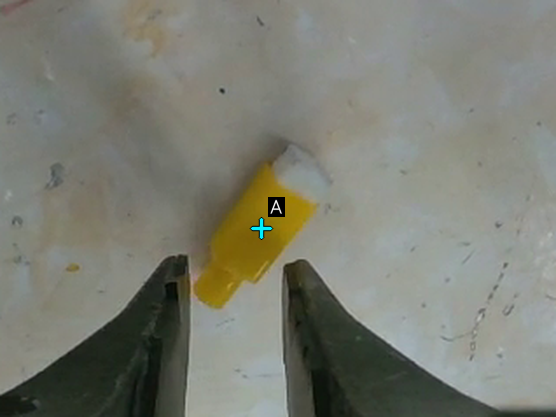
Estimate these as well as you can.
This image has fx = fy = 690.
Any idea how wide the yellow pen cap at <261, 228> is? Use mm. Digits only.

16

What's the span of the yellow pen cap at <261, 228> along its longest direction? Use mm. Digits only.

43

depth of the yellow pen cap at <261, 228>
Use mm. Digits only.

152

